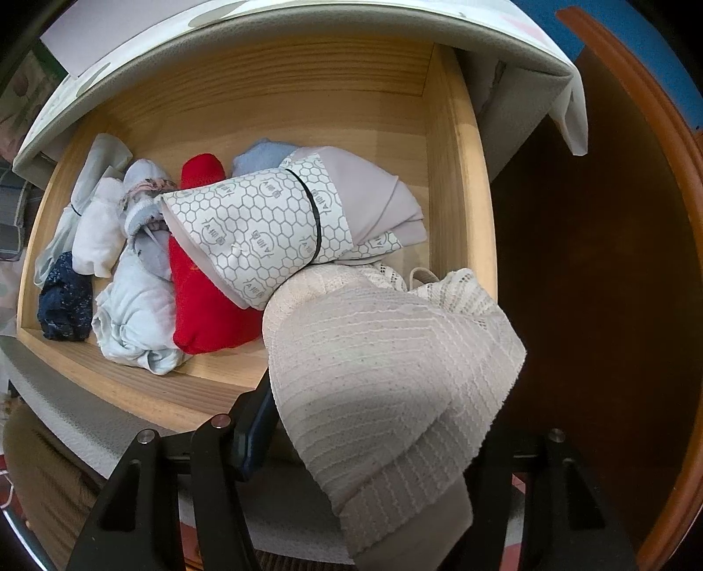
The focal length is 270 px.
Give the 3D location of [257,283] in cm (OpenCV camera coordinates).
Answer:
(-3.1, -0.5, 8.7)

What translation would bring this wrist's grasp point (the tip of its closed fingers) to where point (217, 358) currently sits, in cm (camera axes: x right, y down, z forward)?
(-9.0, 0.4, 3.5)

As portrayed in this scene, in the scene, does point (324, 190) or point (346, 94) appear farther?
point (346, 94)

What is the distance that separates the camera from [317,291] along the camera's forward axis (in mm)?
83

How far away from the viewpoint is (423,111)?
177 millimetres

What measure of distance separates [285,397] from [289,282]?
0.040m

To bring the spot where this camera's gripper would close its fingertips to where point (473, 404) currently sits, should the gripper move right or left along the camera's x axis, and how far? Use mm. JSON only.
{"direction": "right", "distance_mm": 27}

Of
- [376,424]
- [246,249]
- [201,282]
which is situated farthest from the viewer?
[201,282]

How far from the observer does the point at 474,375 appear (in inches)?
2.23

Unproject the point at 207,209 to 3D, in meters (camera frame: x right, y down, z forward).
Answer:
(-0.047, -0.029, 0.077)

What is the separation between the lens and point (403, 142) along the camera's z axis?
0.175 m

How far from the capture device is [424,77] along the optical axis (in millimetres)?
161

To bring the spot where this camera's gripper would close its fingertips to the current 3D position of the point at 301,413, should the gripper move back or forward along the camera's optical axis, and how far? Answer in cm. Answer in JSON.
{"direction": "back", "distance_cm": 6.9}

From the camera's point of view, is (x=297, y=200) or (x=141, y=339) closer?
(x=297, y=200)

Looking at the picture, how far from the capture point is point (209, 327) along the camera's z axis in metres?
0.121

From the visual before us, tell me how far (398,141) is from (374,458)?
19.7cm

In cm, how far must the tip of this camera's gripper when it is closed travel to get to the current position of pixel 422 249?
8.7

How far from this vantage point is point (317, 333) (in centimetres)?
6.7

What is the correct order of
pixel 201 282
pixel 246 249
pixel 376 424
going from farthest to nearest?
pixel 201 282 → pixel 246 249 → pixel 376 424

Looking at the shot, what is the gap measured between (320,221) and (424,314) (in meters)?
0.048

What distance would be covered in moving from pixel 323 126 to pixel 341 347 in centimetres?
18.8

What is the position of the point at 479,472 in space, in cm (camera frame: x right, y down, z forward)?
(3.2, 4.3, 5.1)

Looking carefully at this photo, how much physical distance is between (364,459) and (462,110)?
0.162 metres

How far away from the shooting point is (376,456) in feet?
0.161

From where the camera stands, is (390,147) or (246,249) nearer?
(246,249)

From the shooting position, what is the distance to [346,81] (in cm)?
17.8
